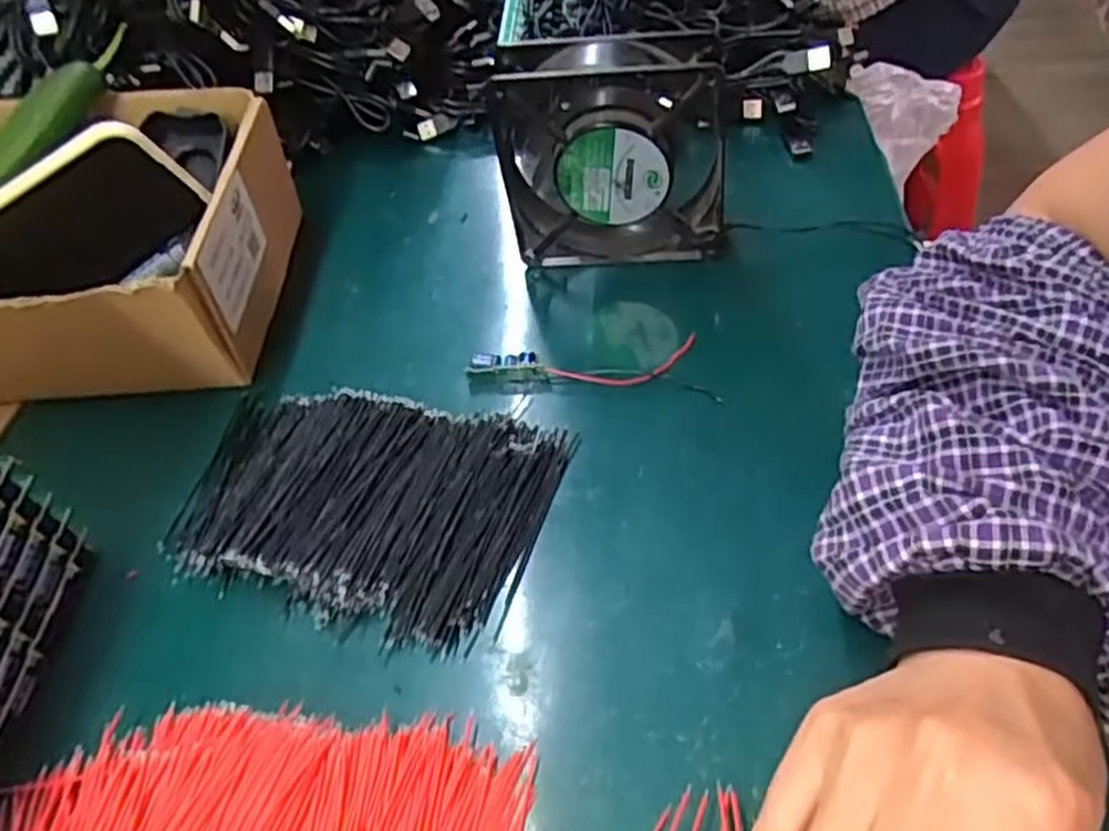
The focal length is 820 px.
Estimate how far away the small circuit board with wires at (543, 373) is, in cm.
43.7
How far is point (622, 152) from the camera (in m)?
0.44
